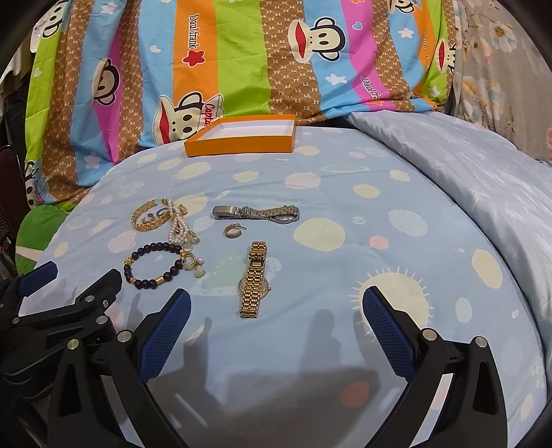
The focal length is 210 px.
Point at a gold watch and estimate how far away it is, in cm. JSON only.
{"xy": [254, 286], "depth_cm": 15.6}
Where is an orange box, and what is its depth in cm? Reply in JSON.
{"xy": [265, 128], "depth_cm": 48.9}
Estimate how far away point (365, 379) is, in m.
0.102
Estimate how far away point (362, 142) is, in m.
0.401
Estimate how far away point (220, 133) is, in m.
0.482
